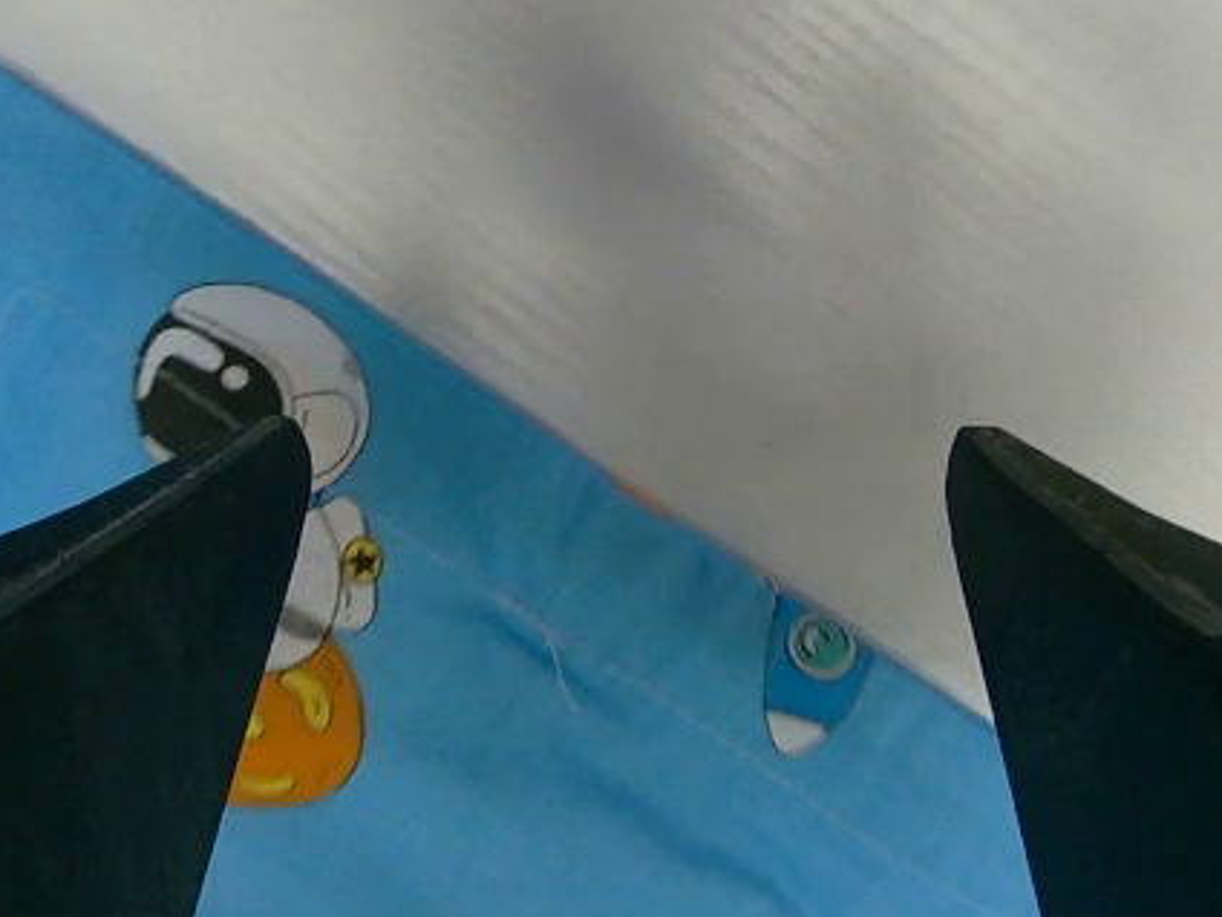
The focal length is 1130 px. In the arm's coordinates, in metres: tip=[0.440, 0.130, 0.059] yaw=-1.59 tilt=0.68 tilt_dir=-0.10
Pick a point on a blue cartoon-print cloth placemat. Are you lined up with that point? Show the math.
Blue cartoon-print cloth placemat: pixel (554, 754)
Spot straight below the gripper: (621, 380)
Error right in the picture ≈ -0.012 m
Error up in the picture ≈ -0.067 m
Picture right, in the arm's axes = (cos(yaw), sin(yaw)) = (cos(-1.59), sin(-1.59)) = (-0.019, -1.000)
Picture up, in the arm's axes = (-sin(yaw), cos(yaw)) = (1.000, -0.019)
Move = error right × picture right + error up × picture up = -0.012 × (-0.019, -1.000) + (-0.067) × (1.000, -0.019) = (-0.067, 0.013) m
Target = tip + move = (0.440, 0.130) + (-0.067, 0.013) = (0.373, 0.143) m
Distance to move = √((-0.067)² + 0.013²) = 0.068 m
Lined up (within 0.02 m)? 0.068 ≥ 0.02, so no
